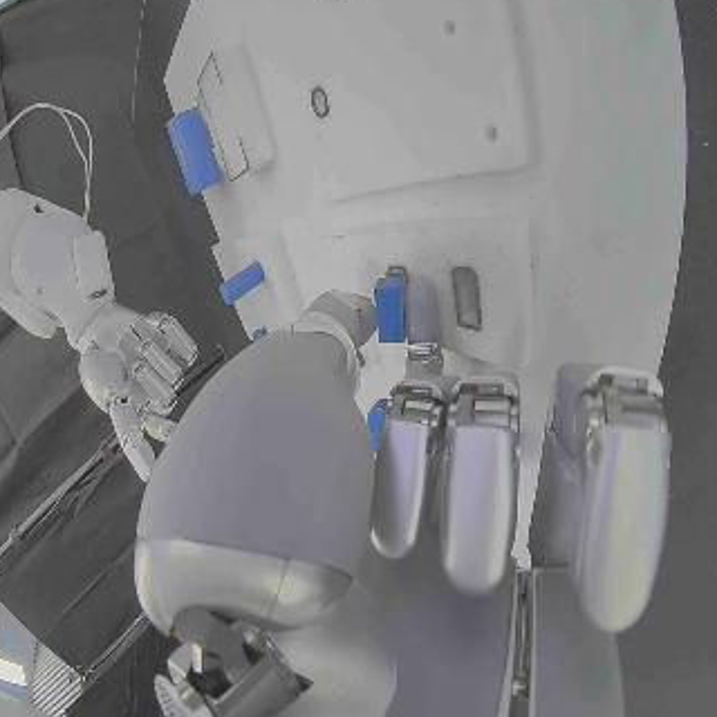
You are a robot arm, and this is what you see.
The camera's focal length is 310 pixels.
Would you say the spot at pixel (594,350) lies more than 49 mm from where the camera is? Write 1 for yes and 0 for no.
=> 1
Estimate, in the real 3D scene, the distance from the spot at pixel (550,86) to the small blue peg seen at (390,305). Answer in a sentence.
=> The small blue peg seen at (390,305) lies at a distance from the spot at pixel (550,86) of about 93 mm.
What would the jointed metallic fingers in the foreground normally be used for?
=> Grasping and handling objects
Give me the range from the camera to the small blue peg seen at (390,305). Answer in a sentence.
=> The z-distance from the camera to the small blue peg seen at (390,305) is 133 mm.
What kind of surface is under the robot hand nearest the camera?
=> A pale, smooth surface with recesses
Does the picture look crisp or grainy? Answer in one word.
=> Grainy
